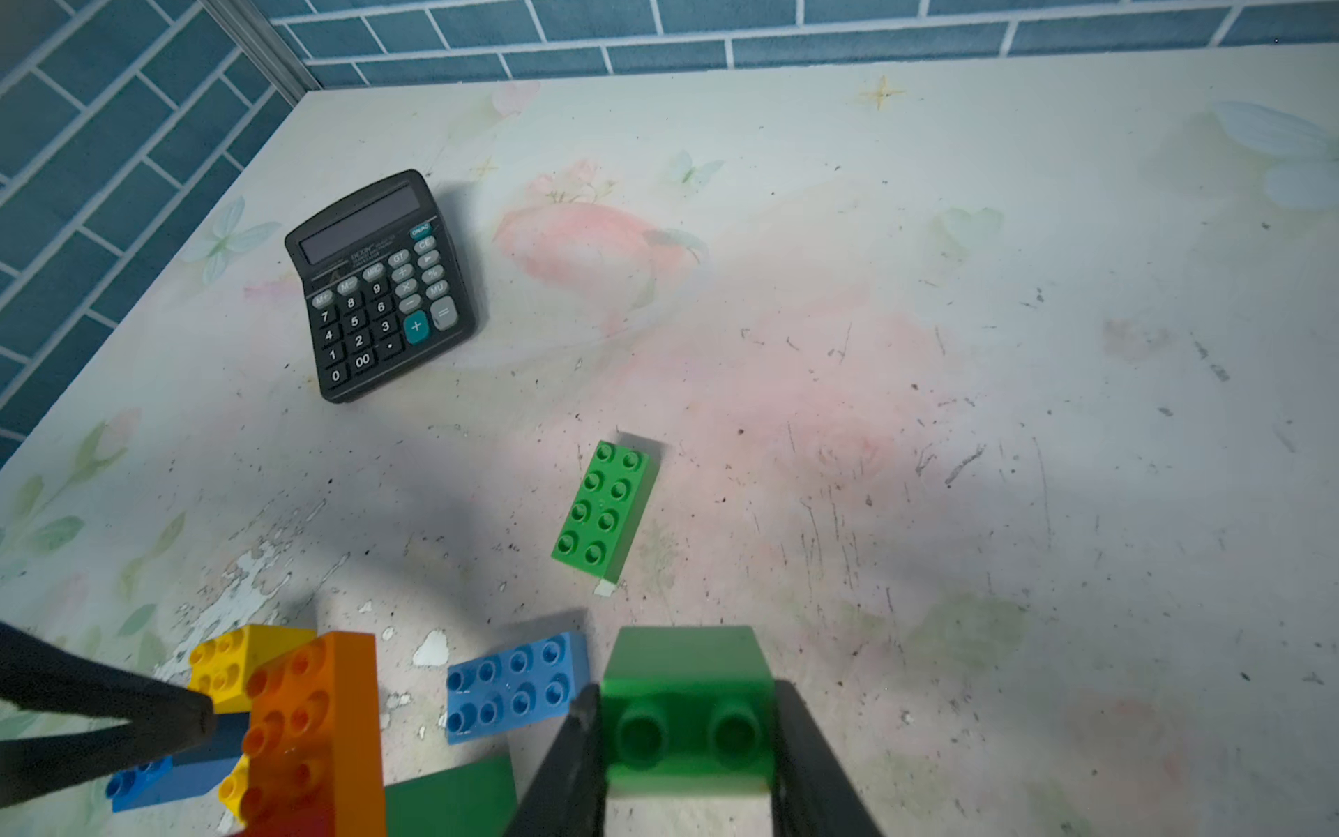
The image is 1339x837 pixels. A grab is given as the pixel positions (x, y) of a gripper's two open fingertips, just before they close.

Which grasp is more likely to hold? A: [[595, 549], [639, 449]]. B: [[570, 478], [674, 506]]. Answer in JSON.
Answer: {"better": "B", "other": "finger_hits_object"}

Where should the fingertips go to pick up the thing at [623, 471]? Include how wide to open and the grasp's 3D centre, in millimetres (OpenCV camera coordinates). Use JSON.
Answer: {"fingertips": [[556, 511], [663, 537]], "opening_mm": 65, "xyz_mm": [-38, 46, 259]}

